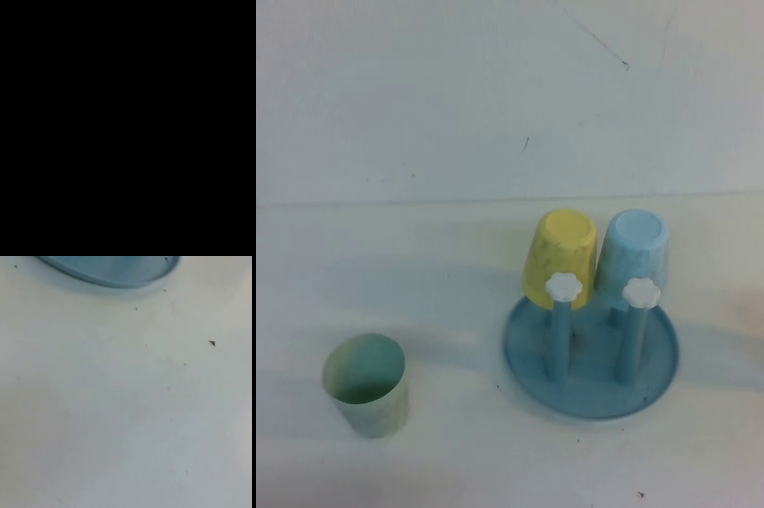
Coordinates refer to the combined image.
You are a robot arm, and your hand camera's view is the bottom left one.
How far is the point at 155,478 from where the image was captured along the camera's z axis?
280mm

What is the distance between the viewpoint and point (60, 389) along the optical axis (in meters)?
0.288

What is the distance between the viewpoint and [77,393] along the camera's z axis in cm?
29.2

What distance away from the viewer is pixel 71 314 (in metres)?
0.331

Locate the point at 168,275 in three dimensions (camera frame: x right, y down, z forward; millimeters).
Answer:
(38, -95, 393)

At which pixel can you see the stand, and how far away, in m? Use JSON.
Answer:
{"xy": [152, 261], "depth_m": 0.404}

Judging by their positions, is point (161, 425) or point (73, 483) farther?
point (161, 425)

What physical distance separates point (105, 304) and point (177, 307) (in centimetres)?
7.1

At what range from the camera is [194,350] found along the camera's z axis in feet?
1.196

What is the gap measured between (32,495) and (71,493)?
0.022m

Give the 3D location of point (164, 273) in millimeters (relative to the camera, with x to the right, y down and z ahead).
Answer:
(35, -98, 399)

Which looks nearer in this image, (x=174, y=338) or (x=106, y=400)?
(x=106, y=400)

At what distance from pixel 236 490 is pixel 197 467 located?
31mm

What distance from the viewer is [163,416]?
310 mm

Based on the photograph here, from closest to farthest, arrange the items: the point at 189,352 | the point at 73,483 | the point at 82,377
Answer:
the point at 73,483 < the point at 82,377 < the point at 189,352

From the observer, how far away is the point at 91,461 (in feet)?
0.879

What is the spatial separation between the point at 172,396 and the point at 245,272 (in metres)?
0.214

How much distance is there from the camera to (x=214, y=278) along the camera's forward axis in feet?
1.435
